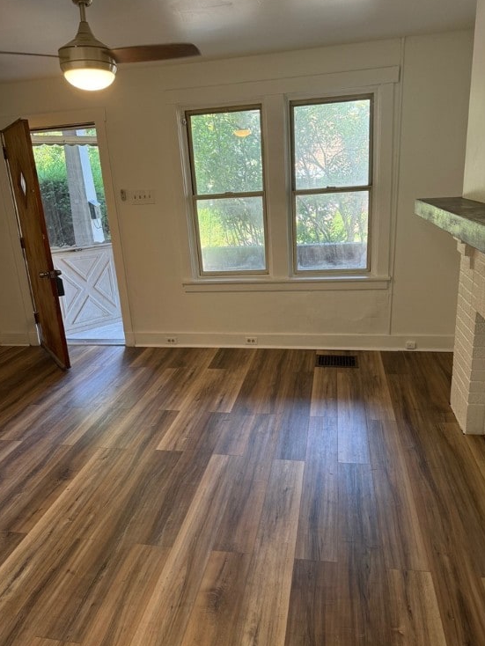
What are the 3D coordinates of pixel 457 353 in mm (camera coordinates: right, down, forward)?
(1394, 197, 2726)

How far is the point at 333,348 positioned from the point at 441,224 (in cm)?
206

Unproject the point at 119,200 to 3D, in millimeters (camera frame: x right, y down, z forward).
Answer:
(-1173, -1169, 3981)

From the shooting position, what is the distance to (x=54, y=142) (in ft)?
17.9

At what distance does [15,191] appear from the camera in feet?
13.1

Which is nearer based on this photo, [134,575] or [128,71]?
[134,575]

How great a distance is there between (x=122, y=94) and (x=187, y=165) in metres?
0.82

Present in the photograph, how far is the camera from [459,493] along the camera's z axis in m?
2.11

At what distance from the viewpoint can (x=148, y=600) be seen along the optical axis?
168 cm

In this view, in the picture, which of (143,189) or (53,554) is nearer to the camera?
(53,554)

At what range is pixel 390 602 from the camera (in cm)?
161

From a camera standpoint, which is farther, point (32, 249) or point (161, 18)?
point (32, 249)

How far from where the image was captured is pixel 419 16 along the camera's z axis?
108 inches

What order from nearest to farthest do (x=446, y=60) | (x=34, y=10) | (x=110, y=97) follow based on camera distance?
(x=34, y=10), (x=446, y=60), (x=110, y=97)

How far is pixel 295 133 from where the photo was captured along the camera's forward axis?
360 centimetres

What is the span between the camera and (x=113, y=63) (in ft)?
7.04

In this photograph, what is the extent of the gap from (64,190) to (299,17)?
420cm

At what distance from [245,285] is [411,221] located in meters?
1.56

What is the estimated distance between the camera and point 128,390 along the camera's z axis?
136 inches

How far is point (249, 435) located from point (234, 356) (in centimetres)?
132

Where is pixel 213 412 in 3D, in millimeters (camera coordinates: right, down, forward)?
(-210, 644, 3038)

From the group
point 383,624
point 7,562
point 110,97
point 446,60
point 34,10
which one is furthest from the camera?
point 110,97

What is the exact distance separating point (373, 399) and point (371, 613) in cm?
165
